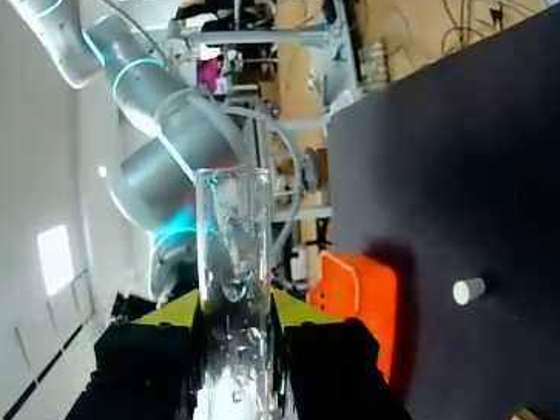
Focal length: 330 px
the point at column 475, row 158 distance from lens	0.26 m
the point at column 378, row 53 observed depth	1.64 m
distance camera to the point at column 36, row 187	2.39 m
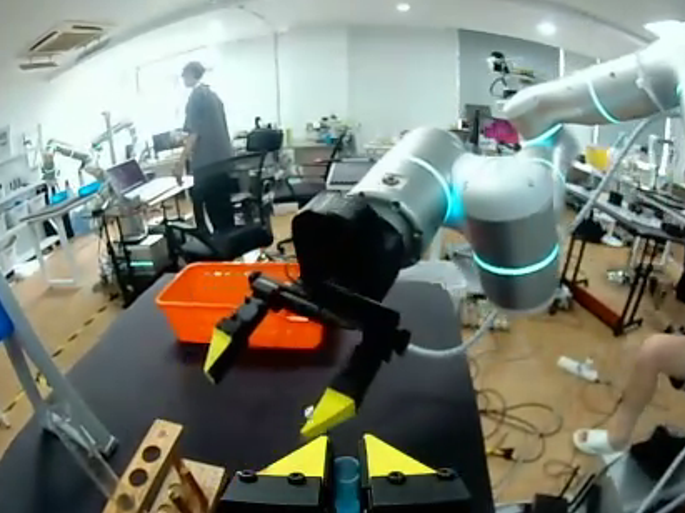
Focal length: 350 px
the point at column 612, row 447 distance from lens	0.97 m
the point at column 284, row 242 observed depth	3.03 m
distance camera to the point at column 254, row 427	0.41 m
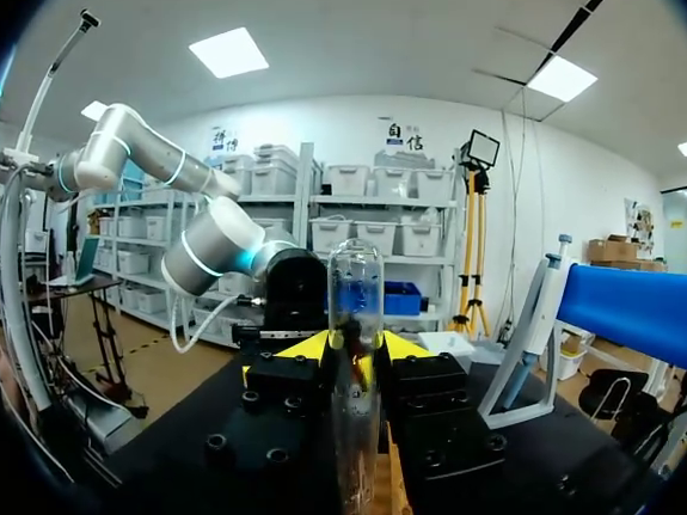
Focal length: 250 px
the point at column 154, row 316 distance from lens	2.17 m
the point at column 215, row 265 observed depth	0.36 m
distance camera to the point at column 404, row 123	2.24 m
